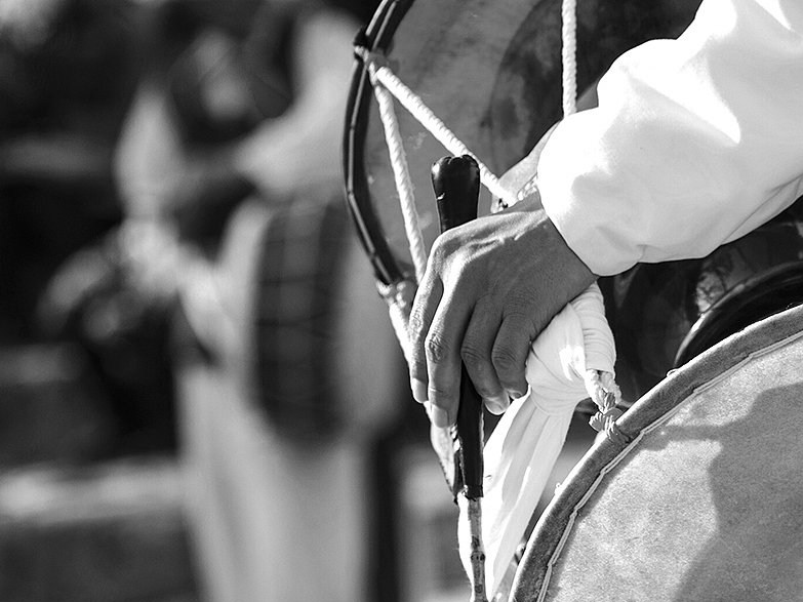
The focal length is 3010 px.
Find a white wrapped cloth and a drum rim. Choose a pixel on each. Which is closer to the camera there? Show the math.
White wrapped cloth: at (539, 431), depth ~ 173.9 cm
Drum rim: at (783, 333), depth ~ 157.5 cm
Comparison: 157.5 < 173.9
Closer to the camera: drum rim
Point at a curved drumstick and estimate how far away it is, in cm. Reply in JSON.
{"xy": [471, 474], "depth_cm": 172.3}
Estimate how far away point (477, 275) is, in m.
1.687
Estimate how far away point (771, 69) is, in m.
1.653
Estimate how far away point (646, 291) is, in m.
1.809
